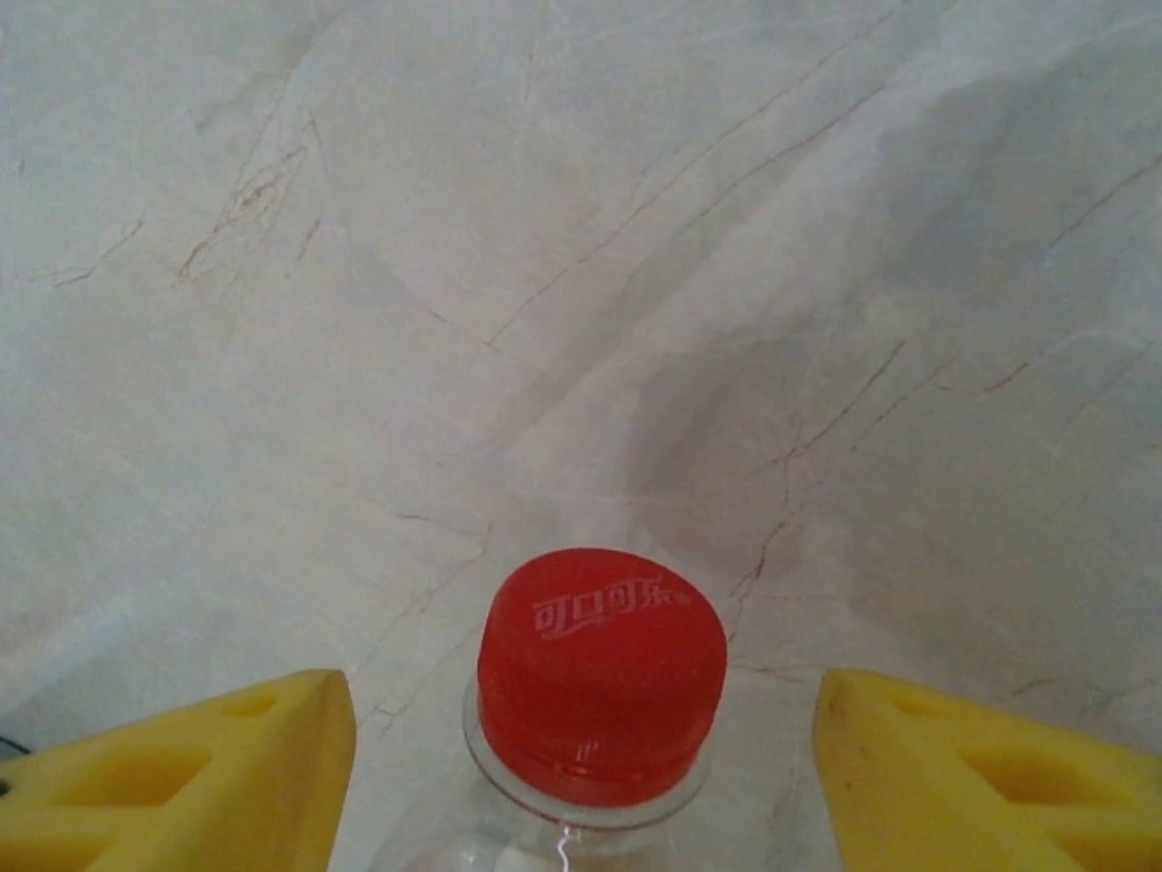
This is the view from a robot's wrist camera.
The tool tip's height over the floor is 3.2 centimeters.
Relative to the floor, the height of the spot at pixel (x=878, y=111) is 0.0 centimeters.
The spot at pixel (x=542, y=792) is 4.6 centimeters above the floor.
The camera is 9.9 centimeters above the floor.
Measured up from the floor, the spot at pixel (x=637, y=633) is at 3.4 centimeters.
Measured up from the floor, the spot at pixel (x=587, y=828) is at 4.5 centimeters.
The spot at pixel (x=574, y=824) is 4.6 centimeters above the floor.
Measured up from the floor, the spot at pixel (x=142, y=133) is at 0.0 centimeters.
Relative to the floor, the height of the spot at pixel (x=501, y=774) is 4.6 centimeters.
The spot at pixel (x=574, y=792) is 4.6 centimeters above the floor.
